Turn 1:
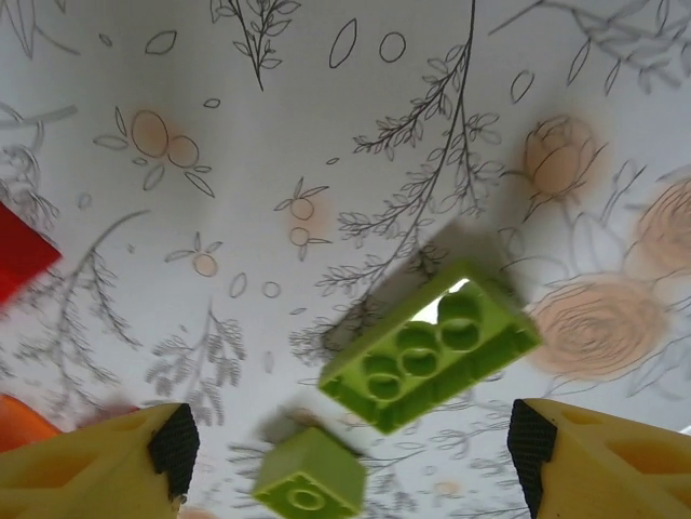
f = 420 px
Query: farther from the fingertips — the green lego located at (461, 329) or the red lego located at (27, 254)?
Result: red lego
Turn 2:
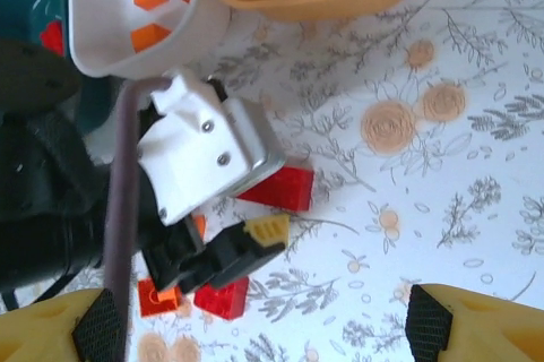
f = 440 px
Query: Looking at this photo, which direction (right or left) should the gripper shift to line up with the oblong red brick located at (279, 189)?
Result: right
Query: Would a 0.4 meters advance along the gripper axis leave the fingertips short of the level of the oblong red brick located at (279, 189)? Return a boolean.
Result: false
